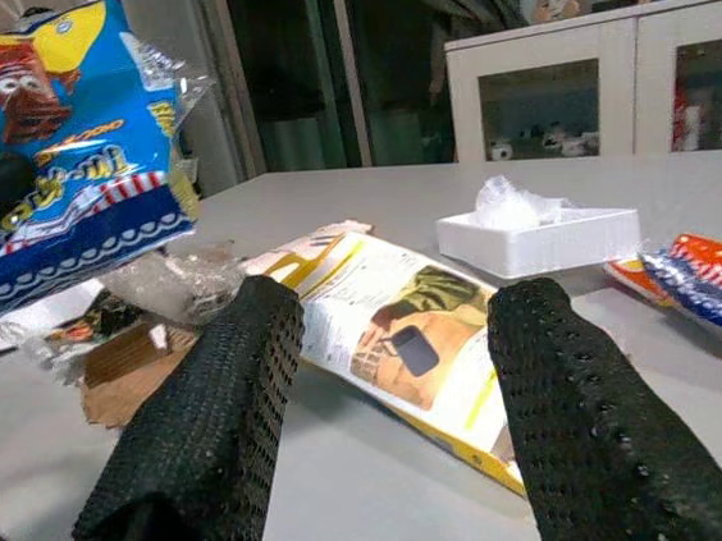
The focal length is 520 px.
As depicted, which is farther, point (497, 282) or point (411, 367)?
point (497, 282)

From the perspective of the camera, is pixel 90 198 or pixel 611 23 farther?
pixel 611 23

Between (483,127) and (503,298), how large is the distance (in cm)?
114.8

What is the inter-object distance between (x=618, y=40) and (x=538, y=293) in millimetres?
1092

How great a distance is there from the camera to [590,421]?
0.209 ft

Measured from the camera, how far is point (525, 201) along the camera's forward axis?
44.3 cm

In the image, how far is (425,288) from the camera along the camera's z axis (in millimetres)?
299

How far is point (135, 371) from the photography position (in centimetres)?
33.4

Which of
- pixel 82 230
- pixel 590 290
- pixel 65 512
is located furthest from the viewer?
pixel 590 290

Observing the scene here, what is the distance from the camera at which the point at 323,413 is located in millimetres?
288

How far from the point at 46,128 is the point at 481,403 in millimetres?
227

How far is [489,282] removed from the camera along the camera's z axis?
39.1cm

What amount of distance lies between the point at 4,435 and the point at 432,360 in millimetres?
278

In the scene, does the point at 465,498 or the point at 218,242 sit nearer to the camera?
the point at 465,498

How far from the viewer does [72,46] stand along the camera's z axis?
0.24 metres

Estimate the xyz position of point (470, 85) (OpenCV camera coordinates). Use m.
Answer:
(0.244, -0.414, 1.138)

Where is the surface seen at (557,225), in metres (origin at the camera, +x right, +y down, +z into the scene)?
(0.131, -0.030, 0.343)

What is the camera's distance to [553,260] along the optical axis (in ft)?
1.14

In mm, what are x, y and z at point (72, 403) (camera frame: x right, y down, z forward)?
(-193, 89, 346)

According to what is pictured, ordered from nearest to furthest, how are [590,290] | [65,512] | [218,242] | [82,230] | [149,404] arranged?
1. [149,404]
2. [82,230]
3. [65,512]
4. [590,290]
5. [218,242]

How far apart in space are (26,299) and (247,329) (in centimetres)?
17.5

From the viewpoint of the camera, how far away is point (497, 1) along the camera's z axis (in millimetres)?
1345

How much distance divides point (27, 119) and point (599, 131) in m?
1.07
